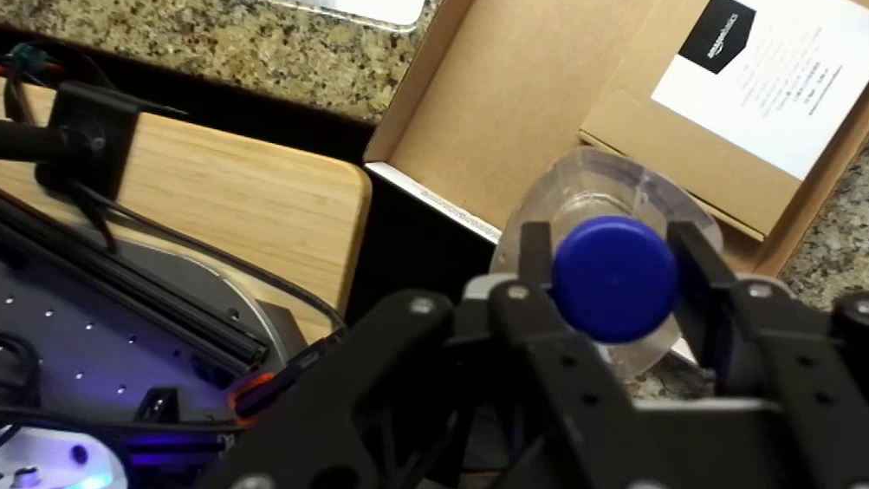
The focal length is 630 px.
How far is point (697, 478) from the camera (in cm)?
8.3
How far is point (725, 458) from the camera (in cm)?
8.6
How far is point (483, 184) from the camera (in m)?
0.548
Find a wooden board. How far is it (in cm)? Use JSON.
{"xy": [269, 199], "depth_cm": 47.9}
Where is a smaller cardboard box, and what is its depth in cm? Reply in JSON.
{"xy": [776, 20], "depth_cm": 46.8}
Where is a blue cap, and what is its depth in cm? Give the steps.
Position in the image: (615, 269)
Edges: (615, 216), (615, 342)
Apparent size = 342 - 216 = 126 px
Actual size ≈ 2.9 cm
Distance = focal length · actual size / apparent size = 630 · 2.9 / 126 = 14.5 cm
